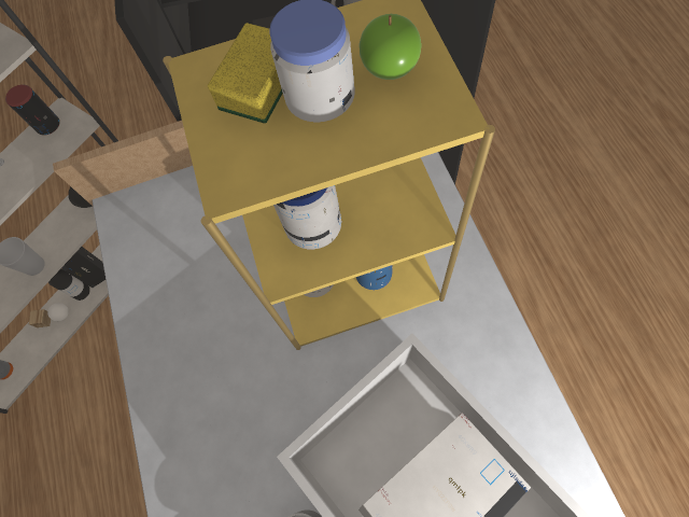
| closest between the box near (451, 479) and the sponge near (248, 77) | The sponge |
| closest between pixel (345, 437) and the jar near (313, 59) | The jar near (313, 59) |
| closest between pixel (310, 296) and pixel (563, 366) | Pixel (310, 296) |
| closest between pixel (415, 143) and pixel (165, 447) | Pixel (415, 143) |
